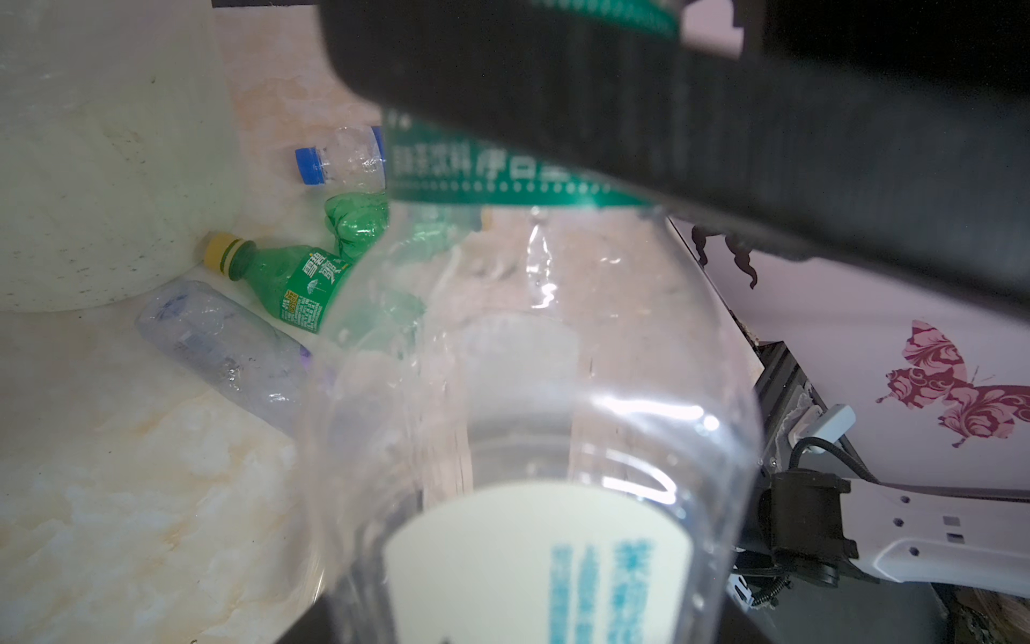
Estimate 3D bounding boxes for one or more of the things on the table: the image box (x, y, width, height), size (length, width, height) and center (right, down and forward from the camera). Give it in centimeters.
green plastic bottle: [204, 232, 147, 100]; [9.6, 5.3, 5.9]; [-19.2, -3.0, 29.0] cm

